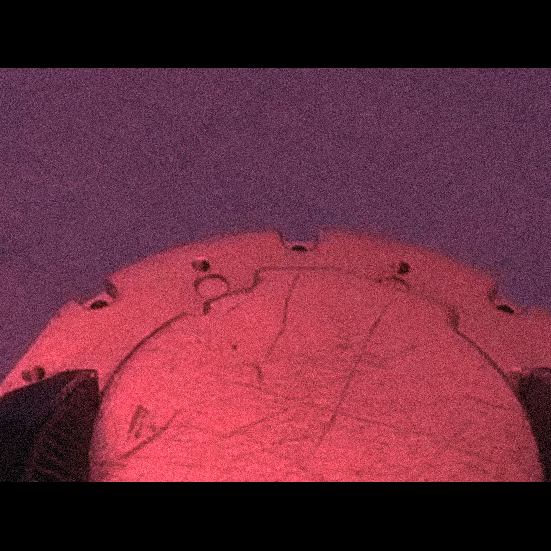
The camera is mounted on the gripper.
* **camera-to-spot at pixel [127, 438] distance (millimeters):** 95
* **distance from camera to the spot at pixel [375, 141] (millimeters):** 224
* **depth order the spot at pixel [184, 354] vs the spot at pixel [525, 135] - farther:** spot at pixel [525, 135]
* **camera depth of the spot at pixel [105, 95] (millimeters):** 223
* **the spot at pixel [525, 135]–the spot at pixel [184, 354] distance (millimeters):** 163
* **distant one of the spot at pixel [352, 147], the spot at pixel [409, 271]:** spot at pixel [352, 147]
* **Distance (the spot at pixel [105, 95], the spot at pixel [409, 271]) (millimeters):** 128
